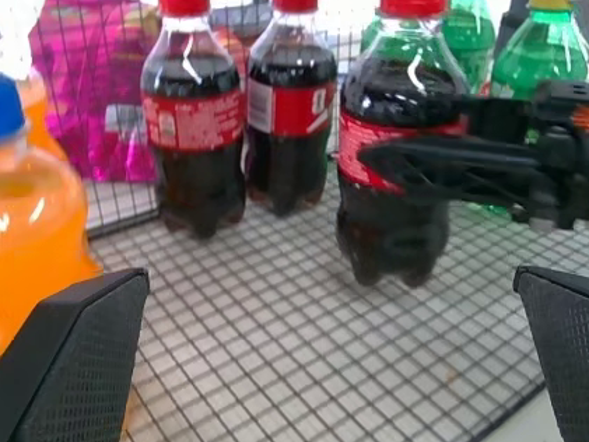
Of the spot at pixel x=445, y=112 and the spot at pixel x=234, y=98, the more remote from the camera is the spot at pixel x=234, y=98.
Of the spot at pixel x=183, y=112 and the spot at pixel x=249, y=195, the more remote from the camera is the spot at pixel x=249, y=195.
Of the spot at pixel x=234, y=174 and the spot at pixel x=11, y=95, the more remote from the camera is the spot at pixel x=234, y=174.
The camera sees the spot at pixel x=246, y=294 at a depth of 0.331 meters.
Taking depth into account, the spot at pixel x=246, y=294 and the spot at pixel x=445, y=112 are 0.153 meters apart.
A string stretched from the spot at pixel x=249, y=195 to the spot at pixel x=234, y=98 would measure 0.092 meters.
